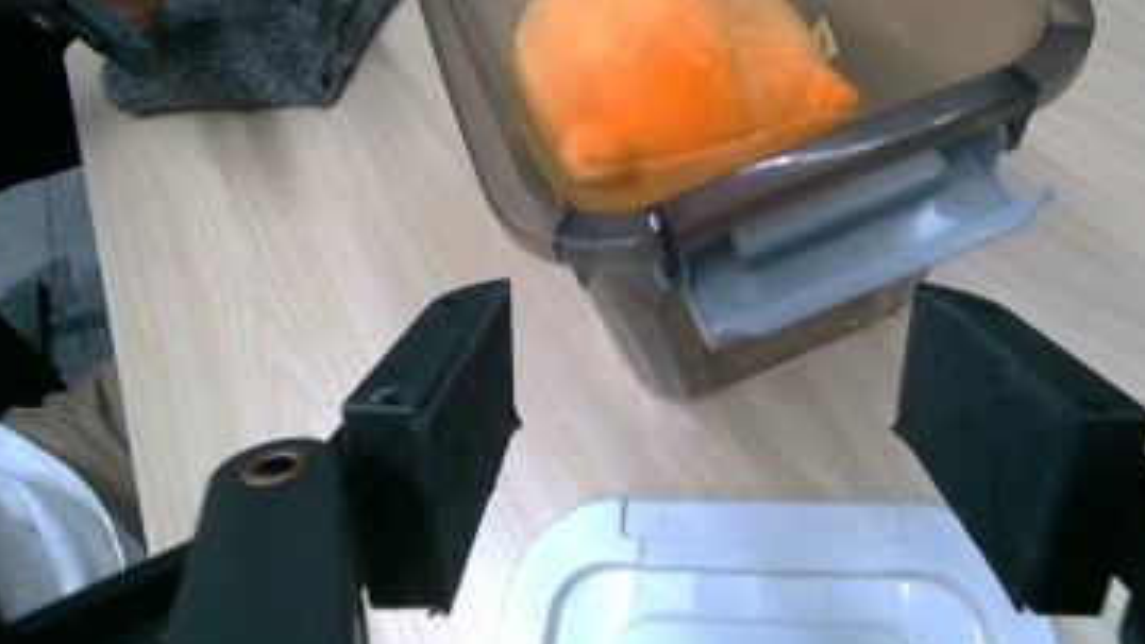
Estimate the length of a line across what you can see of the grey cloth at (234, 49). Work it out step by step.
Physical size ≈ 18.0 cm
Edges: (103, 85), (389, 8)
Size in the image = √((389 - 103)² + (85 - 8)²) = 296 px
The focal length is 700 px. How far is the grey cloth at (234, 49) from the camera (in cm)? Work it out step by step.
Distance = focal length · physical size / size in the image = 700 · 18.0 / 296 = 42.6 cm
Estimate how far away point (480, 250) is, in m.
0.33
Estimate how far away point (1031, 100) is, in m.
0.16
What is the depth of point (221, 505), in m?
0.06
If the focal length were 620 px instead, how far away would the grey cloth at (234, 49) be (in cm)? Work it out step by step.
Distance = focal length · physical size / size in the image = 620 · 18.0 / 296 = 37.7 cm
